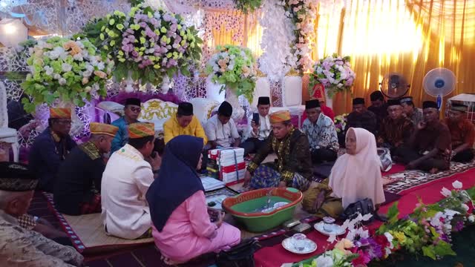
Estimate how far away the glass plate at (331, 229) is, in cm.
299.8
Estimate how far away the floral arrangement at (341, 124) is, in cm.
665.2
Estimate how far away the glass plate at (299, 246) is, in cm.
274.0
